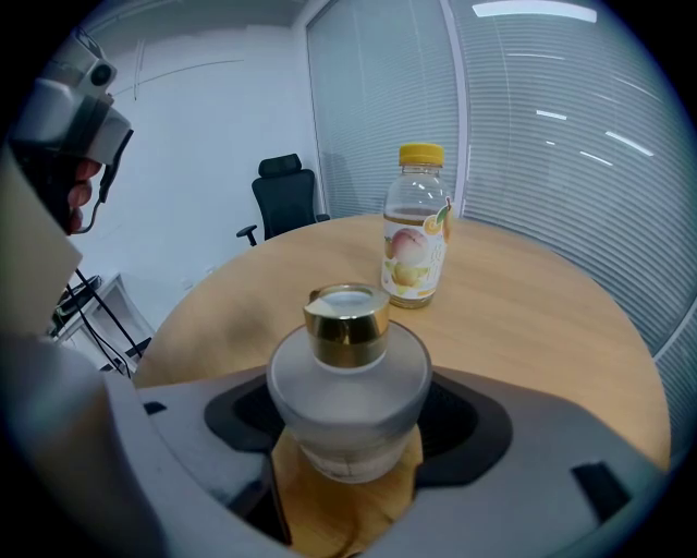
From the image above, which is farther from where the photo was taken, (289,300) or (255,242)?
(255,242)

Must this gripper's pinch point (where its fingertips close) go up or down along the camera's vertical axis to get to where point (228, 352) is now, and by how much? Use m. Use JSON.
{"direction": "down", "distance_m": 0.027}

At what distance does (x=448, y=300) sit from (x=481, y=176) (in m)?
0.623

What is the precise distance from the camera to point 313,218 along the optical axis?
4.323 ft

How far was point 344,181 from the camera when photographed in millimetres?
1053

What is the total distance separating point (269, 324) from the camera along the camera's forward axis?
0.614ft

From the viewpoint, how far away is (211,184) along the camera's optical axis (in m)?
0.957

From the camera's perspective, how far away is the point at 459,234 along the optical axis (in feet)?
1.340

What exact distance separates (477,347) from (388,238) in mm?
145

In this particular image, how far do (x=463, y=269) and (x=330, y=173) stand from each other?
1247mm

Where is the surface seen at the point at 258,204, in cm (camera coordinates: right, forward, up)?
(-77.8, 120.4, 66.1)

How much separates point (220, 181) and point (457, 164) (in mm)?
1584

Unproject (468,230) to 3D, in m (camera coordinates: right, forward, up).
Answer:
(0.376, 0.441, 0.165)

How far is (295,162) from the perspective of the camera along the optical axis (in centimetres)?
113.2

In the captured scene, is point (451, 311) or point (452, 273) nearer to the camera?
point (451, 311)

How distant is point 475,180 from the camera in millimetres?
485

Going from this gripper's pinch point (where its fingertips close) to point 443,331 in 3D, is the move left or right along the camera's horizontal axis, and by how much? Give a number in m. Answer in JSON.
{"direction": "right", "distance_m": 0.107}

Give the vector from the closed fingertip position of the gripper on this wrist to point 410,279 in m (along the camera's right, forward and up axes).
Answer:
(0.068, 0.057, 0.056)

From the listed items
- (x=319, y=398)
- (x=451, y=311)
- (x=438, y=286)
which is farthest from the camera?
(x=438, y=286)

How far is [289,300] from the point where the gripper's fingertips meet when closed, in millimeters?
146

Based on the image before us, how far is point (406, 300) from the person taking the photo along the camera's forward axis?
181 millimetres

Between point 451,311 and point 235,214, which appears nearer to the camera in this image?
point 451,311

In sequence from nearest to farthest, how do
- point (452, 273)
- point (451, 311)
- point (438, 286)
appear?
point (451, 311) < point (438, 286) < point (452, 273)

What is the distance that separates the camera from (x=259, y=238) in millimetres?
1364

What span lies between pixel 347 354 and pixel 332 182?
1360 mm

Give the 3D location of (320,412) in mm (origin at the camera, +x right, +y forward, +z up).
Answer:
(-13, 60, -57)

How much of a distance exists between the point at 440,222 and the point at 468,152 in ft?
2.176
